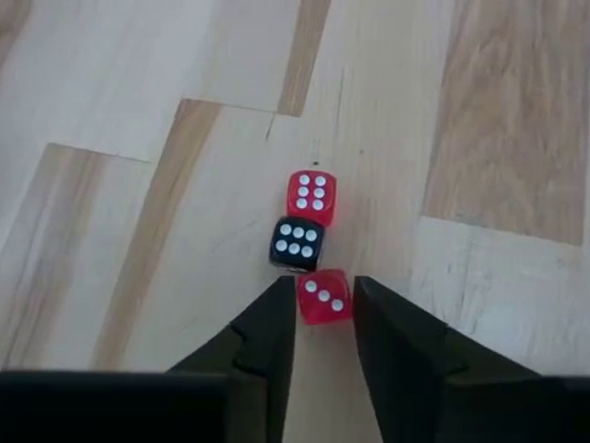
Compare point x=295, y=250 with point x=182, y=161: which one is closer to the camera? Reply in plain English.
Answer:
point x=295, y=250
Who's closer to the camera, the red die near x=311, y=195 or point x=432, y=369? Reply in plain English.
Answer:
Should be point x=432, y=369.
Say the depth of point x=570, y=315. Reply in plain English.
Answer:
Point x=570, y=315 sits about 11.1 centimetres away.
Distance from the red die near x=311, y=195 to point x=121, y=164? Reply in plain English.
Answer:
Straight line: 6.9 centimetres.
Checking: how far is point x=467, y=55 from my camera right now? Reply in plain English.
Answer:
13.8 centimetres or so.
